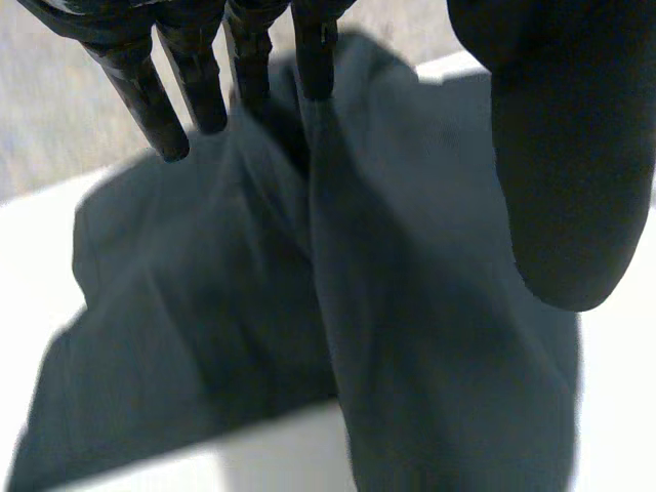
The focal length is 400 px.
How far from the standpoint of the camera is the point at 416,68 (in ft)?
2.548

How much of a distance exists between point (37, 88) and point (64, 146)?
0.090 meters

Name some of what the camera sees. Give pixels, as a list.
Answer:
- shorts [410,308]

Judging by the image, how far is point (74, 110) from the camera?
640 millimetres

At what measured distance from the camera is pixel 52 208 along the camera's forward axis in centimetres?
59.2

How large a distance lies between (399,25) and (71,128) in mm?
598

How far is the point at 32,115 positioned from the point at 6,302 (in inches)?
14.06

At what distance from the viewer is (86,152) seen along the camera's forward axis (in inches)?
26.52

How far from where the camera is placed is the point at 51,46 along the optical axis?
1.943 ft

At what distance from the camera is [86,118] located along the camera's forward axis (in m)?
0.651

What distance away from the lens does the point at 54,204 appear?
0.605 metres

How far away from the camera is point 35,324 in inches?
15.34

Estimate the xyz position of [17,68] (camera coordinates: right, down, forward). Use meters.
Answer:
(-0.461, -0.269, 0.592)

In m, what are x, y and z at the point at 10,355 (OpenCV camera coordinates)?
(-0.289, 0.096, 0.362)
